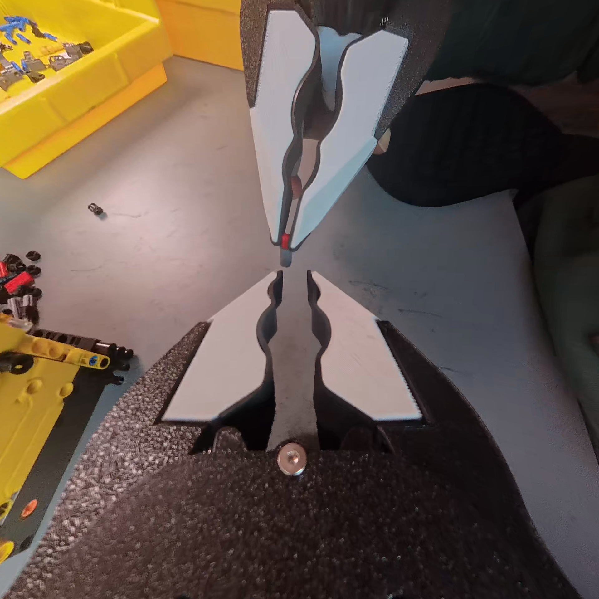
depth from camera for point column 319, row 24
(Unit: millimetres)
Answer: 125 mm
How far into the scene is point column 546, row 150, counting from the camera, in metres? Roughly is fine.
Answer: 0.22 m
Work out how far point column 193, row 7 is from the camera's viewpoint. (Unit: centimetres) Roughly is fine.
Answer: 26 cm
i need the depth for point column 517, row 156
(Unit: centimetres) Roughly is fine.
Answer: 22 cm
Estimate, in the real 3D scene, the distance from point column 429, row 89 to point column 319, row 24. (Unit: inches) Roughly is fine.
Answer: 9 in
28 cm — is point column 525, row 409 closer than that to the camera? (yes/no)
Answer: Yes
